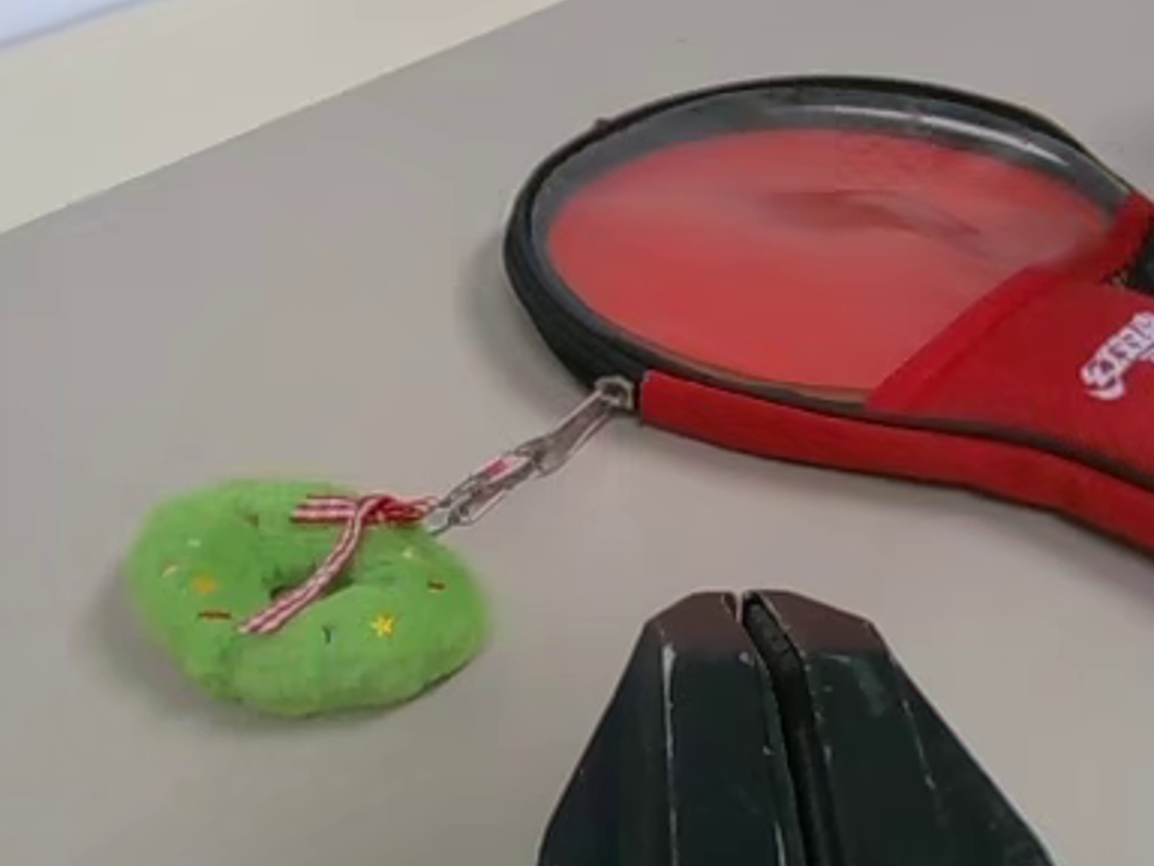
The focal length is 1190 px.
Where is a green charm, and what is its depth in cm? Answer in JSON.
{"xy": [407, 617], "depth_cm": 22.7}
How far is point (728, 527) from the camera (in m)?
0.27
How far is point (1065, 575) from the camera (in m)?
0.25
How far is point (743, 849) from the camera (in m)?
0.06
